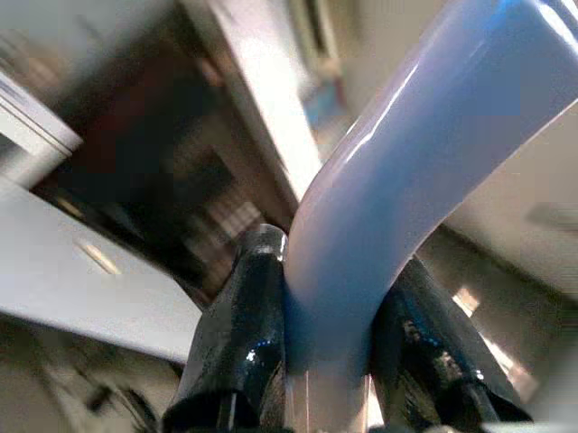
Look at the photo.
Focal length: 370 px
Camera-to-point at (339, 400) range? 7.7 centimetres.
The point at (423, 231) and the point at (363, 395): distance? About 4.0 centimetres.
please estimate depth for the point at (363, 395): Roughly 7.8 centimetres.
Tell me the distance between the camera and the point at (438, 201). It's roughly 6.0 centimetres from the lens.
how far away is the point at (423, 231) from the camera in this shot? The point at (423, 231) sits about 6.2 centimetres away.
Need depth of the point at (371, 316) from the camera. Roughly 6.8 centimetres from the viewpoint.
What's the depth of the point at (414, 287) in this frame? About 6.4 centimetres from the camera.
